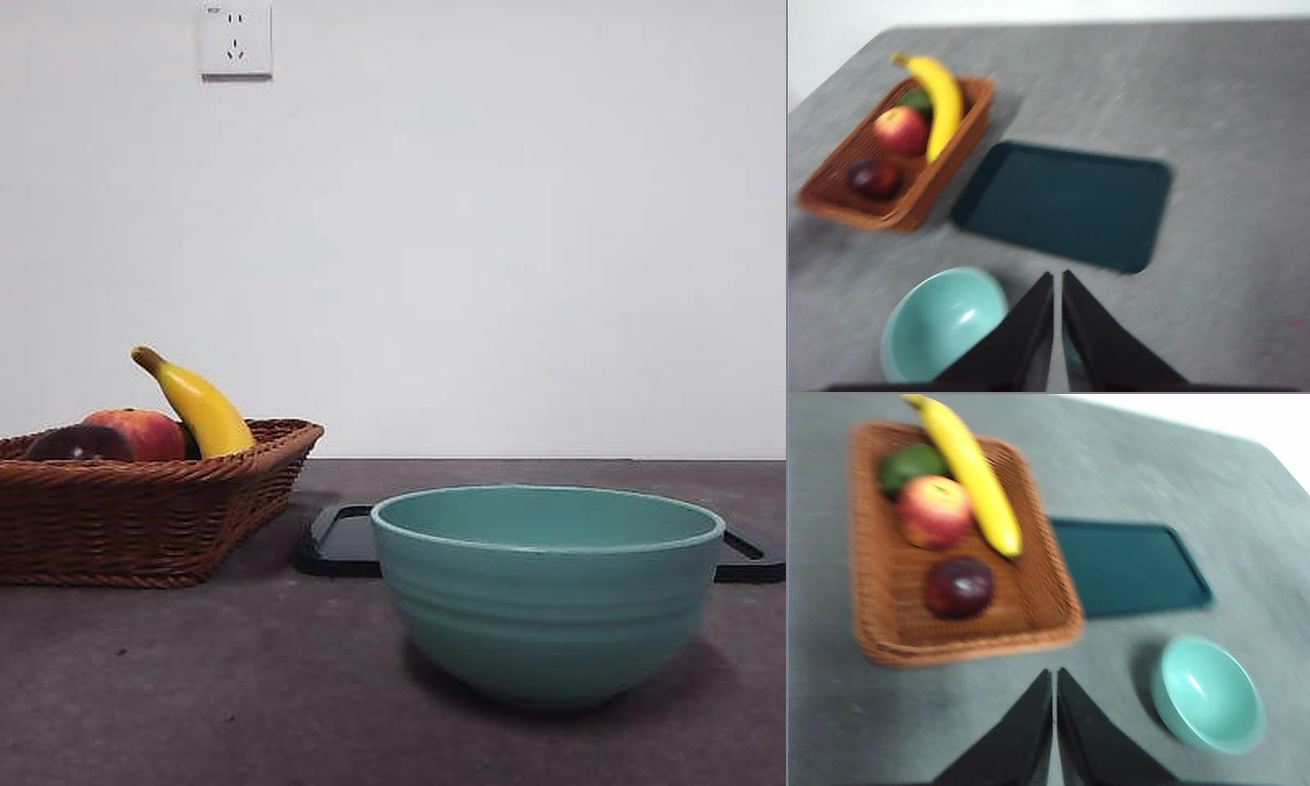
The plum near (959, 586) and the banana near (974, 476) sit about 15.2 centimetres from each other.
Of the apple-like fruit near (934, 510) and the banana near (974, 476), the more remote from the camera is the banana.
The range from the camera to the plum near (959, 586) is 32.1 centimetres.
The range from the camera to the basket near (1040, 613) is 39.0 centimetres.
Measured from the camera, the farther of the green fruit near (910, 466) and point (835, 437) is point (835, 437).
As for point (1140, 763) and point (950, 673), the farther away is point (950, 673).
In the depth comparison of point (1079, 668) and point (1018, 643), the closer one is point (1018, 643).
